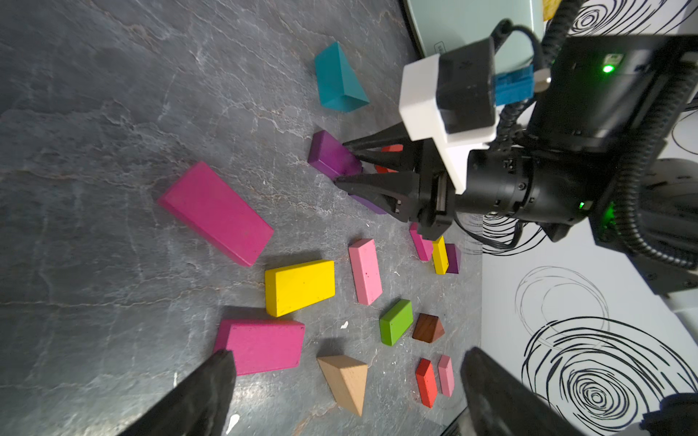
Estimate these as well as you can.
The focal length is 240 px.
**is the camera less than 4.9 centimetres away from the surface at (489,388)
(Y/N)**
N

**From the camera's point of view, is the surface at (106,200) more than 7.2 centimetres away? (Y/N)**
Y

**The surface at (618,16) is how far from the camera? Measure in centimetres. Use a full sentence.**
The depth of the surface at (618,16) is 48.0 centimetres.

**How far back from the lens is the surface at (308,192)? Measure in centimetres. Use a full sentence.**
Along the camera's viewing axis, the surface at (308,192) is 21.6 centimetres out.

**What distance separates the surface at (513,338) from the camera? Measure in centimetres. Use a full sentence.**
From the viewpoint of this photo, the surface at (513,338) is 69.7 centimetres away.

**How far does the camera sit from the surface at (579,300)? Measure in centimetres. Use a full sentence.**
The surface at (579,300) has a depth from the camera of 63.6 centimetres.

